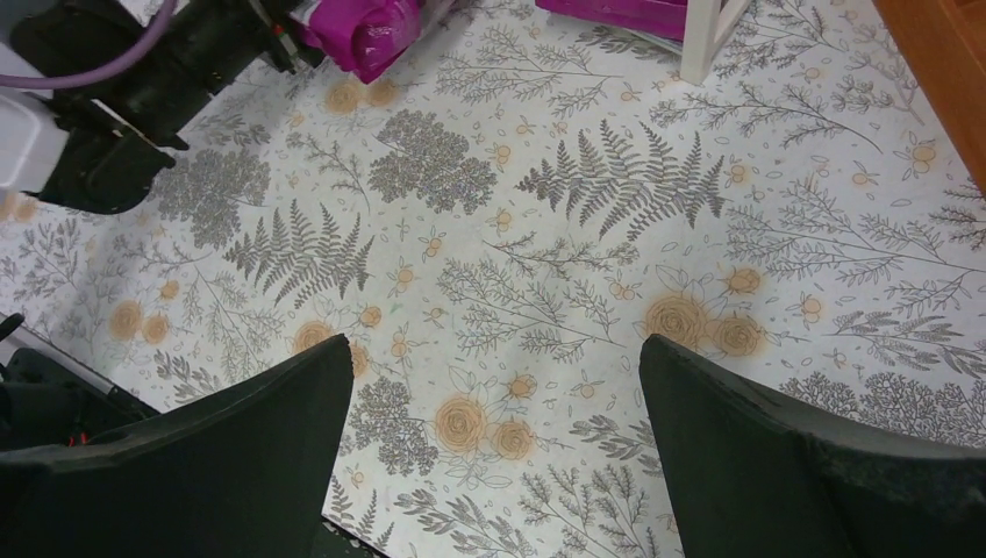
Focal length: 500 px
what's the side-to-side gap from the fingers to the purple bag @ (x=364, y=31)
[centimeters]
left: 10.2 centimeters
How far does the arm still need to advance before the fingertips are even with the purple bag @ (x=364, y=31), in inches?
around 12.3 inches
